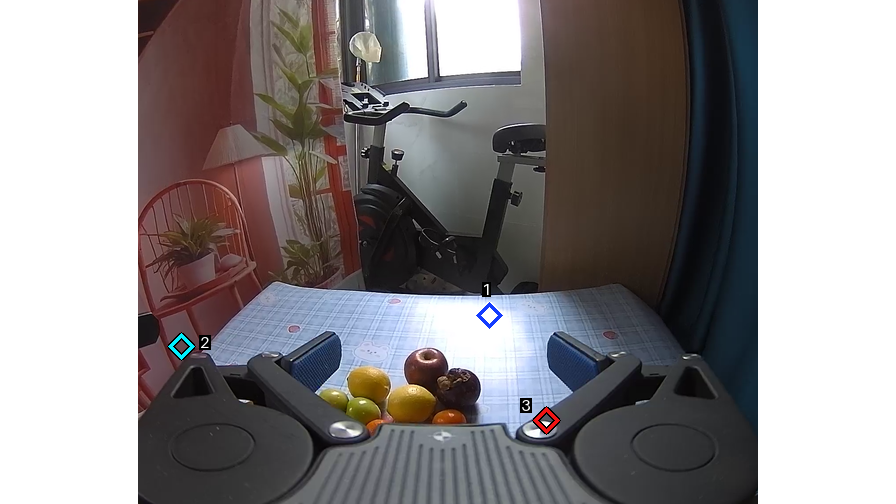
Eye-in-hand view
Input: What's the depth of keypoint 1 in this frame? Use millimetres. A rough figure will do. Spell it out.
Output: Six hundred twenty-nine millimetres.
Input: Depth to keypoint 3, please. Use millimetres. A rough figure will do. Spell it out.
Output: Sixty millimetres.
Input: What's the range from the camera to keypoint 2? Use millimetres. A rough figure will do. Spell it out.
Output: Seven hundred seventy-six millimetres.
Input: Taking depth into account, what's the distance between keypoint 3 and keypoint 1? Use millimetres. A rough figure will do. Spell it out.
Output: Five hundred seventy-nine millimetres.
